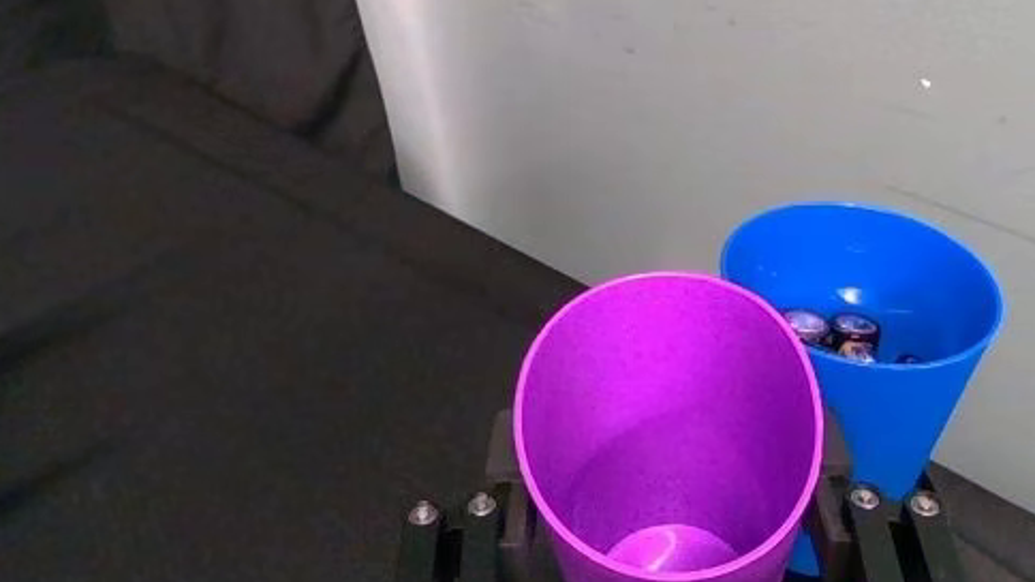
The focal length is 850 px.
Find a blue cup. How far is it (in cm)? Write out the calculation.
Location: (826, 257)
Opposite edges: (811, 204), (949, 416)
Size in the image = √((949 − 811)² + (416 − 204)²) = 253 px
Real size ≈ 6.2 cm
Depth = focal length × real size / size in the image = 850 × 6.2 / 253 = 20.8 cm
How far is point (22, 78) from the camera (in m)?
0.687
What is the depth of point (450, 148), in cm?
102.3
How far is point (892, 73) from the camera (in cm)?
59.0
